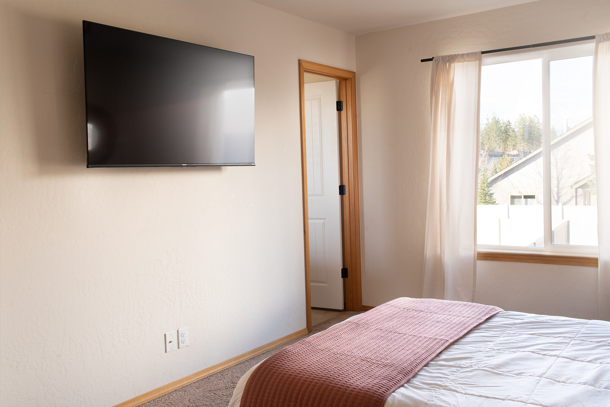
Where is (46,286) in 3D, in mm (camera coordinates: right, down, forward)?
(-1210, 388, 2191)

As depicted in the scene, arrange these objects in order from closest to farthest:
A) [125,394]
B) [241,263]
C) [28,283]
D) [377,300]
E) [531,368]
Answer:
[531,368] < [28,283] < [125,394] < [241,263] < [377,300]

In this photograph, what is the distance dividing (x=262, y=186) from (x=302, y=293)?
96 cm

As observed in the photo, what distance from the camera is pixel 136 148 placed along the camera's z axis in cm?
242

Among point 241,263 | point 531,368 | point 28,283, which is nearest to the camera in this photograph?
point 531,368

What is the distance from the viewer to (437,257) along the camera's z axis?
3752mm

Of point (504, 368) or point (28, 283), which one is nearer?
point (504, 368)

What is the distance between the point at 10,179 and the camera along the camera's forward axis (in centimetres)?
208

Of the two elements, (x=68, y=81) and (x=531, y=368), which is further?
(x=68, y=81)

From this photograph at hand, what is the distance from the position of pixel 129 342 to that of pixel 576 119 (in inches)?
131

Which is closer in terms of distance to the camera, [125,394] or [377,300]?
[125,394]

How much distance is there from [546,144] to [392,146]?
3.91 feet

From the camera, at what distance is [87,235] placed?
7.70 ft

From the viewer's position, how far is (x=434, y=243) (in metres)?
3.76

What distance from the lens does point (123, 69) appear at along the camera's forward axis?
2.35m

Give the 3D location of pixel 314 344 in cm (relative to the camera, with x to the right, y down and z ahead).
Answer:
(4, 58, 191)

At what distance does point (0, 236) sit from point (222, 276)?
132 centimetres

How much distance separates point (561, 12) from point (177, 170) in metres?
2.90

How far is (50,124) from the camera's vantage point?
222 cm

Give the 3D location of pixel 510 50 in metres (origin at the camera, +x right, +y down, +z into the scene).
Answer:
(1.55, -1.15, 3.52)

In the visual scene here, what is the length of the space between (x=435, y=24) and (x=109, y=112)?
2735 millimetres

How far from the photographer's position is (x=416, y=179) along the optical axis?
156 inches

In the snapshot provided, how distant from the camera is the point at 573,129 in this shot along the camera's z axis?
3.41 metres
